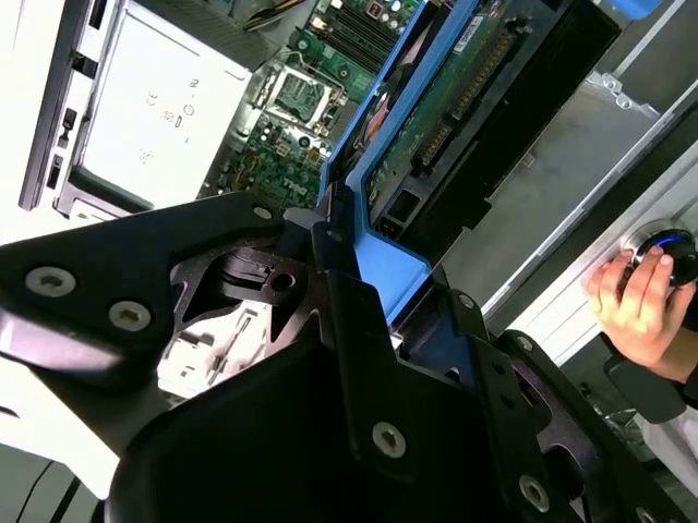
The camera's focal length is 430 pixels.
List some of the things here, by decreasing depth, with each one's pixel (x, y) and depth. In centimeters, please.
green motherboard: [280, 162]; 43.2 cm
green motherboard: [358, 82]; 39.6 cm
green motherboard: [364, 32]; 37.1 cm
green motherboard: [481, 47]; 12.1 cm

